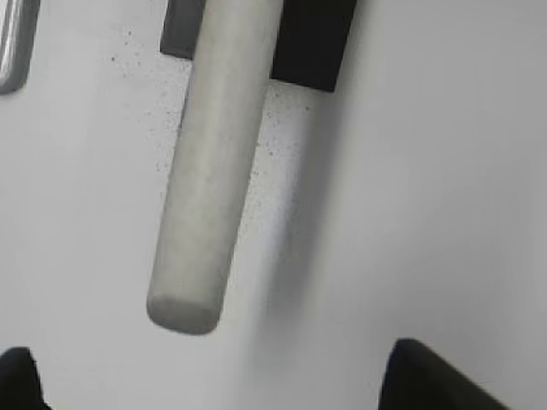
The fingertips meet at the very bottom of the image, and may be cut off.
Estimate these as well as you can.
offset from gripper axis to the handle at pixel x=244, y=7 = right: 1 cm, up: 7 cm
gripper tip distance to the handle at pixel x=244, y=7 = 8 cm
